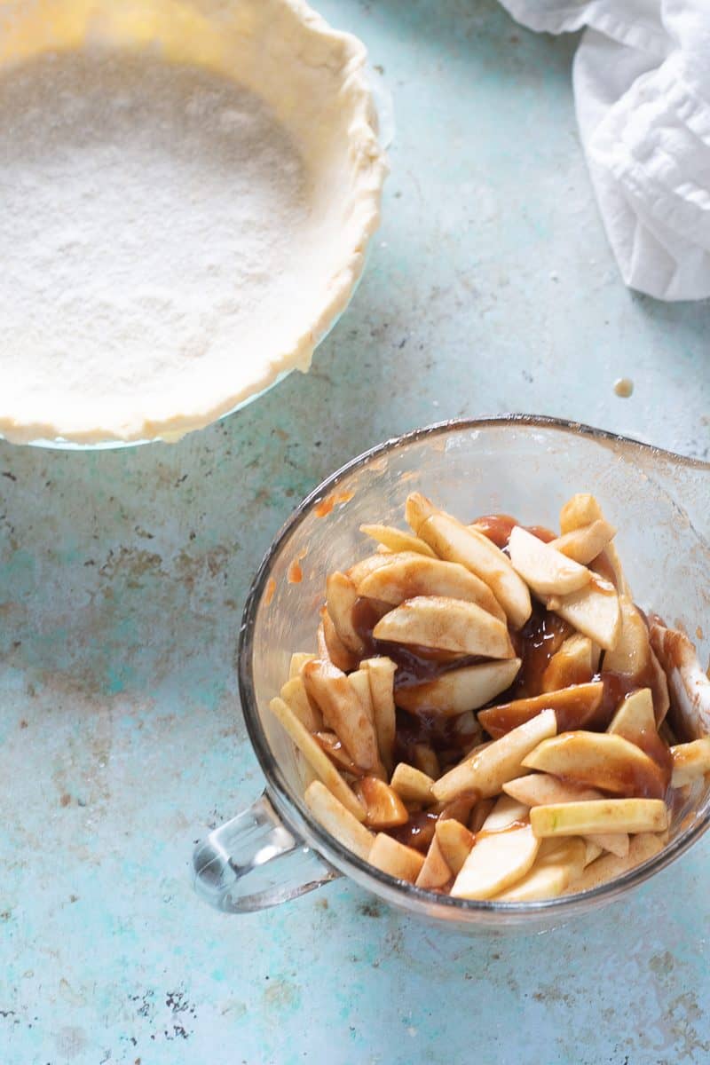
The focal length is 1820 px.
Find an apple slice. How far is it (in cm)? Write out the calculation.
Position in the image: (427, 582)
Edge pixels: (359, 580), (492, 592)
Size in the image = √((492 - 359)² + (592 - 580)²) = 134 px
Real size ≈ 5.6 cm
Depth = focal length × real size / size in the image = 1820 × 5.6 / 134 = 76.1 cm
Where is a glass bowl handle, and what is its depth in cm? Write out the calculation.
Position in the image: (256, 863)
Edge pixels: (193, 867), (335, 869)
Size in the image = √((335 - 193)² + (869 - 867)²) = 142 px
Real size ≈ 6.1 cm
Depth = focal length × real size / size in the image = 1820 × 6.1 / 142 = 78.2 cm
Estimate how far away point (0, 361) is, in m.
0.92
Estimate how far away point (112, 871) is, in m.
0.87
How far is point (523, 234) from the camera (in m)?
1.00
